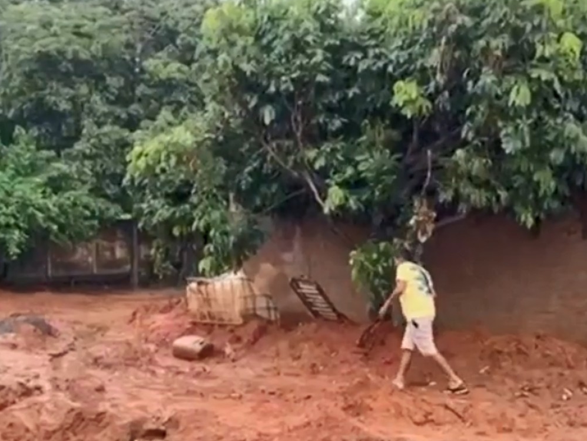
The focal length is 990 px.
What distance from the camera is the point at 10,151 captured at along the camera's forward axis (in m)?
18.8

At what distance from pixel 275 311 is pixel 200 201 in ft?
5.94

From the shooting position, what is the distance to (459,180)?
9.42 metres

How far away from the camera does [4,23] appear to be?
21.6m

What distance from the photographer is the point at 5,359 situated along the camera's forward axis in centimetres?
1062

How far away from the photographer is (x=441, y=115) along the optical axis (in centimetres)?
976

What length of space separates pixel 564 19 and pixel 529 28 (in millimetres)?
402

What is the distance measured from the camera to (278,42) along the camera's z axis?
10009mm

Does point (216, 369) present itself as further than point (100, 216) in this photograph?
No

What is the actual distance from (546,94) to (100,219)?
39.1ft

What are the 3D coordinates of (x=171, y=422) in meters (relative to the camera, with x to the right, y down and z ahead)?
(-1.02, 1.69, 8.23)

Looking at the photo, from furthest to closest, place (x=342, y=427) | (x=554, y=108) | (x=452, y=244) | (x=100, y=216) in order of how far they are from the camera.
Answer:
(x=100, y=216)
(x=452, y=244)
(x=554, y=108)
(x=342, y=427)

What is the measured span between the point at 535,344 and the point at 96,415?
170 inches

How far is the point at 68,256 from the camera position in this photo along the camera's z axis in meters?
20.1

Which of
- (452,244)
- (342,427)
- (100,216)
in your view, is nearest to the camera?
(342,427)

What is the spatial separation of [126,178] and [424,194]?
5823 millimetres

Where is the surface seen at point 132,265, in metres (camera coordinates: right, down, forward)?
(-3.45, 0.95, 21.06)

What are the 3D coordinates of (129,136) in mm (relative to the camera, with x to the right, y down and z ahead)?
(-3231, -1649, 19433)

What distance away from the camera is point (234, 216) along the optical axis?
11375 mm

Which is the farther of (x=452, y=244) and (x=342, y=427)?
(x=452, y=244)

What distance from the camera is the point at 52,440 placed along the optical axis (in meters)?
8.32

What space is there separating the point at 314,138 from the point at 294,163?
338 mm

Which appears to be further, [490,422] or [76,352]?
[76,352]
